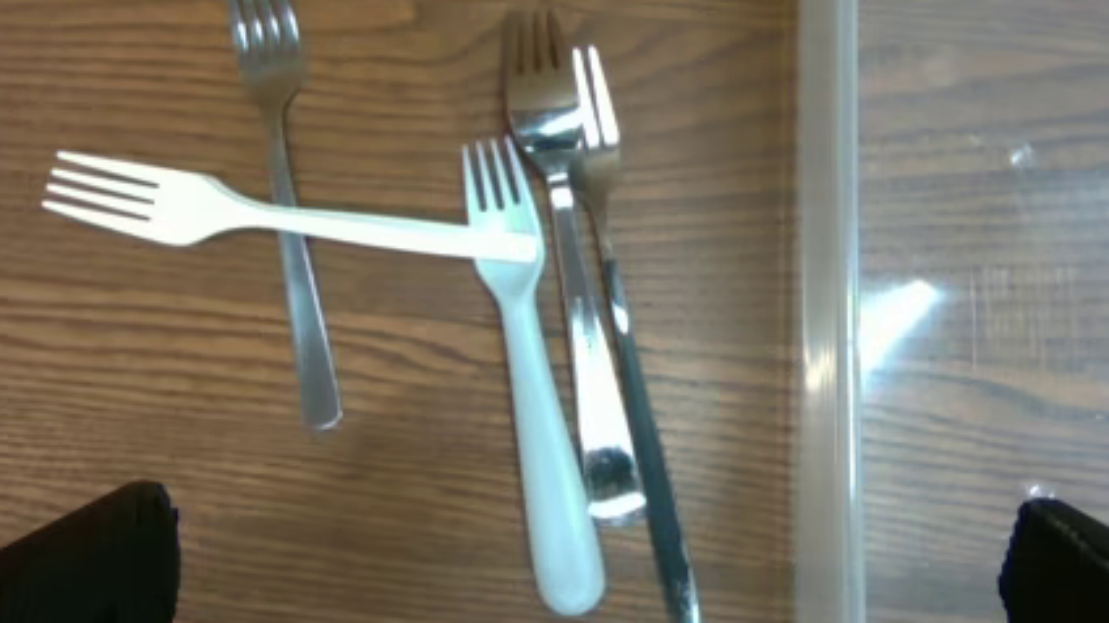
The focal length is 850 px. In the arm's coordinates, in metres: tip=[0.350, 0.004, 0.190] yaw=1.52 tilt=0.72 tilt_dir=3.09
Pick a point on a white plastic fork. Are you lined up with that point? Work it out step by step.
White plastic fork: at (160, 205)
Going straight down, the gripper lands at: (587, 476)
Gap right in the image: about -0.156 m
Gap up in the image: about 0.091 m
Image right, in the arm's axes = (cos(yaw), sin(yaw)) = (cos(1.52), sin(1.52)) = (0.051, 0.999)
Image up, in the arm's axes = (-sin(yaw), cos(yaw)) = (-0.999, 0.051)
Move = gap right * image right + gap up * image up = -0.156 * (0.051, 0.999) + 0.091 * (-0.999, 0.051) = (-0.099, -0.151) m
Goal = tip + move = (0.350, 0.004) + (-0.099, -0.151) = (0.251, -0.147) m
Distance to move = sqrt((-0.099)^2 + (-0.151)^2) = 0.181 m
Lined up (within 0.02 m)? 0.181 >= 0.02, so no
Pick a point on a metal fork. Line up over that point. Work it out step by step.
Metal fork: at (545, 108)
Going straight down, the gripper lands at: (587, 476)
Gap right in the image: about -0.017 m
Gap up in the image: about 0.127 m
Image right, in the arm's axes = (cos(yaw), sin(yaw)) = (cos(1.52), sin(1.52)) = (0.051, 0.999)
Image up, in the arm's axes = (-sin(yaw), cos(yaw)) = (-0.999, 0.051)
Move = gap right * image right + gap up * image up = -0.017 * (0.051, 0.999) + 0.127 * (-0.999, 0.051) = (-0.128, -0.011) m
Goal = tip + move = (0.350, 0.004) + (-0.128, -0.011) = (0.222, -0.007) m
Distance to move = sqrt((-0.128)^2 + (-0.011)^2) = 0.128 m
Lined up before the move (within 0.02 m)? 0.128 >= 0.02, so no
